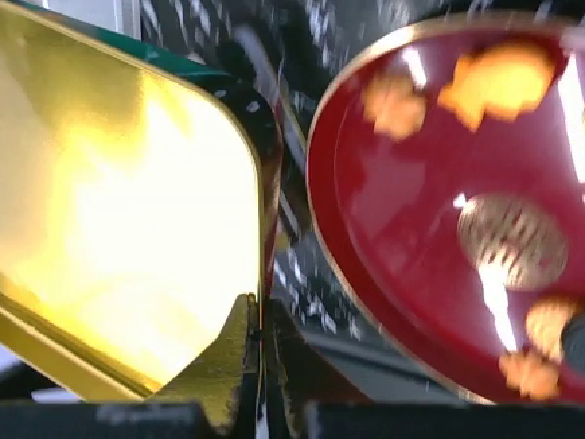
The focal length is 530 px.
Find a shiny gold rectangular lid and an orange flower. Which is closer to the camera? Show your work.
Shiny gold rectangular lid: at (77, 191), depth: about 19.6 cm
Orange flower: at (530, 375), depth: about 38.1 cm
Compare the depths: 19.6 < 38.1
Closer to the camera: shiny gold rectangular lid
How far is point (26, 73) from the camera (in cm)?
16.9
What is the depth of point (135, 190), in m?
0.18
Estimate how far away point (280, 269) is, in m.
0.58
